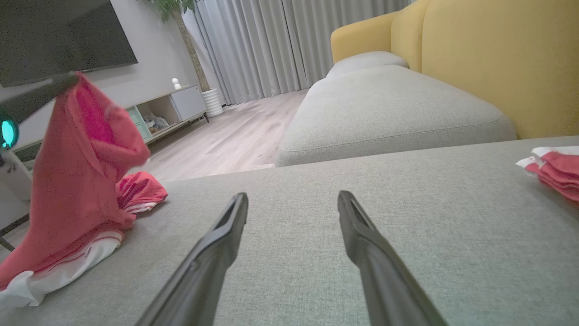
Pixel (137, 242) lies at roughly 28cm from the camera.
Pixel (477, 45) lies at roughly 62cm from the camera.
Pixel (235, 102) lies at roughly 390cm from the camera.
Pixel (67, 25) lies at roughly 174cm from the camera.
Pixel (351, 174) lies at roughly 31cm from the camera.
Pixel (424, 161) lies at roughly 30cm from the camera.
